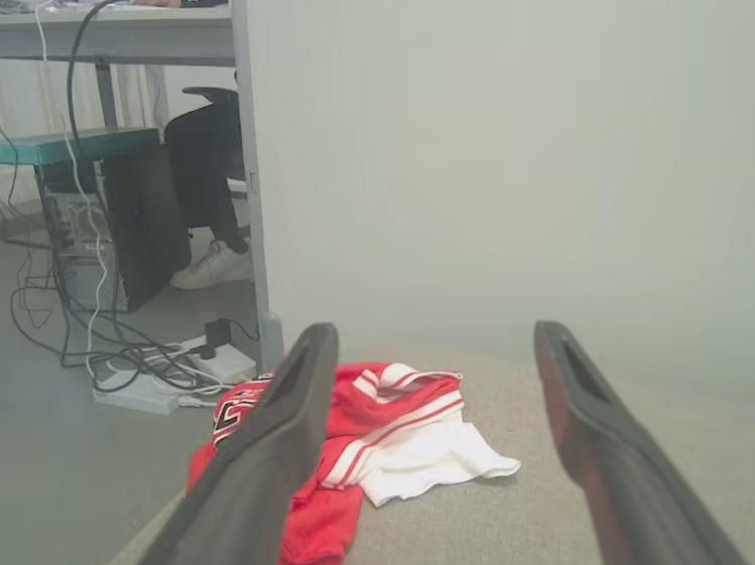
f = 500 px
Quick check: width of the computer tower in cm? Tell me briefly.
The breadth of the computer tower is about 42.7 cm.
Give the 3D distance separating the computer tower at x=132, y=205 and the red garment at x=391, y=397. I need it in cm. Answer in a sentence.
The real-world distance between the computer tower at x=132, y=205 and the red garment at x=391, y=397 is approximately 144.6 cm.
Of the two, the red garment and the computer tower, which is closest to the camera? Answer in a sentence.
Of the red garment and the computer tower, the shallower in depth is the red garment.
